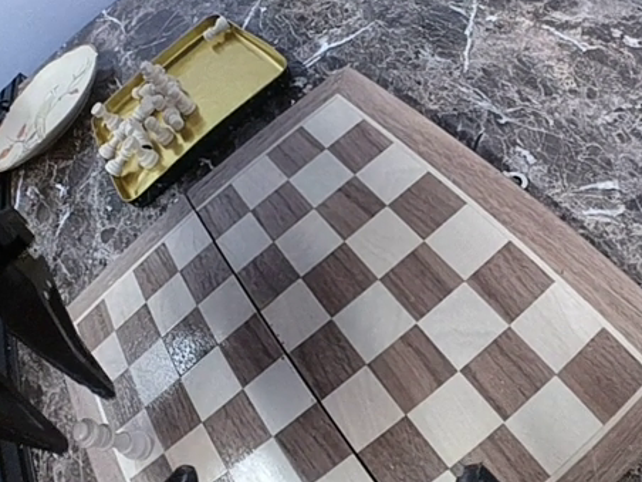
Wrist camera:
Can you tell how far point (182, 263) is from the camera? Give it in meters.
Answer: 0.294 meters
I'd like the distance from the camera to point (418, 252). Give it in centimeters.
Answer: 23.6 centimeters
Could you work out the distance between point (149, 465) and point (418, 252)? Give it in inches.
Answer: 7.2 inches
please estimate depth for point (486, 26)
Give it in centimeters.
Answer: 33.0 centimeters
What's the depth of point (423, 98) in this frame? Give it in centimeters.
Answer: 31.7 centimeters
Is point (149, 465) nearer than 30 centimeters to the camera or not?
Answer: yep
